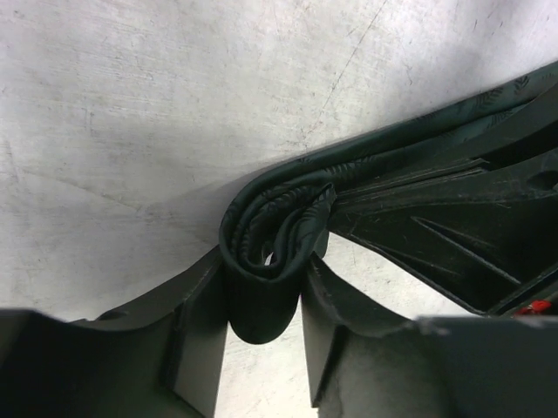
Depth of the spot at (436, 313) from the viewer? 32.9 centimeters
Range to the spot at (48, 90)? 9.3 centimeters
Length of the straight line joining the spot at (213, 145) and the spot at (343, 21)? 7.0 centimeters
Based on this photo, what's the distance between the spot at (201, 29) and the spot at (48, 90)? 4.8 centimeters
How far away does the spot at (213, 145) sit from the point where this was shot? 12.7 centimeters
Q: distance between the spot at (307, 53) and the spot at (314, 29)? 0.9 centimeters
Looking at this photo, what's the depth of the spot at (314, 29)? 12.6 centimeters
